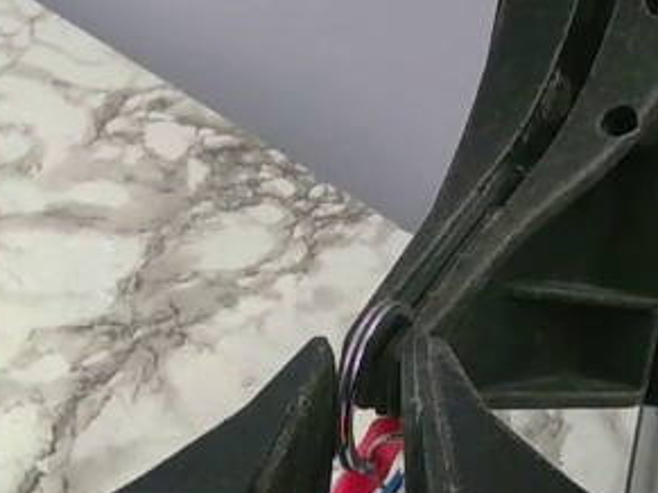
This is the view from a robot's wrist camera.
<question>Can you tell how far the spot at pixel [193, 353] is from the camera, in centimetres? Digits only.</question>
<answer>55.6</answer>
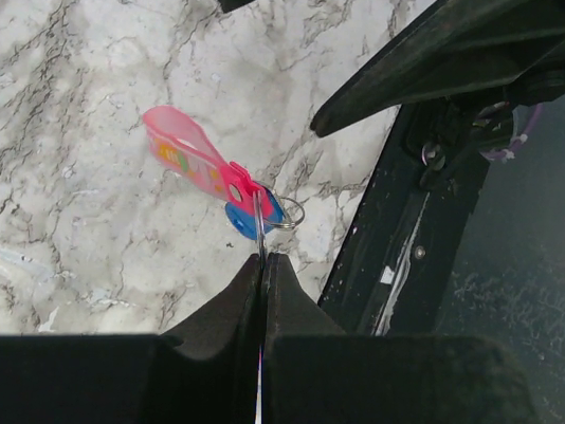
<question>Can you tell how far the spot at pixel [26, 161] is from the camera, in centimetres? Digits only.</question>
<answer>26.6</answer>
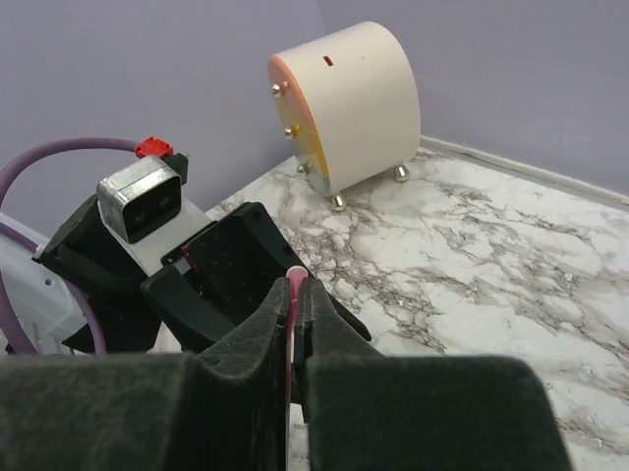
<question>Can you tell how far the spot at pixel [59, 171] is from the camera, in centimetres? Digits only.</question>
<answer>65.2</answer>
